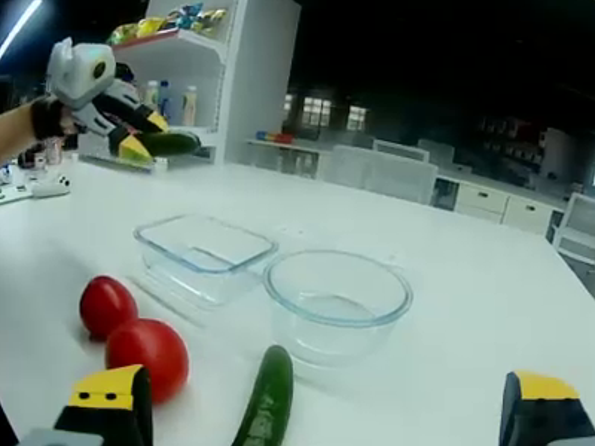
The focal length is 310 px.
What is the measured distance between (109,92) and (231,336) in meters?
0.35

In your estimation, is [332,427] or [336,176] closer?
[332,427]

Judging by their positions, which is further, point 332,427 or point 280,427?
point 332,427

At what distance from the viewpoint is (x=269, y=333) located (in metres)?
0.34

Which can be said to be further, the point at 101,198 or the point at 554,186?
the point at 554,186

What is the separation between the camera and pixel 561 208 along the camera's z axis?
6.098 ft

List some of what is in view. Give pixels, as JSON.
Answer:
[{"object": "rectangular glass container", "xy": [204, 256]}, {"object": "round glass bowl", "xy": [336, 299]}]

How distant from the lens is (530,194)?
236.3 cm

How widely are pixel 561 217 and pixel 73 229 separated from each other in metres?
2.94

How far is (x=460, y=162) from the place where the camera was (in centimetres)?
330.1

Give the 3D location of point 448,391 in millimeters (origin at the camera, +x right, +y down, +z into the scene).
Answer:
(151, 175, 261)

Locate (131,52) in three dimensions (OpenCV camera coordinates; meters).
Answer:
(-0.769, -0.766, 1.126)

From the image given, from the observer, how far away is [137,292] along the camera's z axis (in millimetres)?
375

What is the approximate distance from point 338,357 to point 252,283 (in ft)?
0.58

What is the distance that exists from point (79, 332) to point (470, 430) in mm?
416

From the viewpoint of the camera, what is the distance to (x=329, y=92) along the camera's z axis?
3.71 metres

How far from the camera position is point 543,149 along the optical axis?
9.397 ft

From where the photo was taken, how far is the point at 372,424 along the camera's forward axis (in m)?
0.23
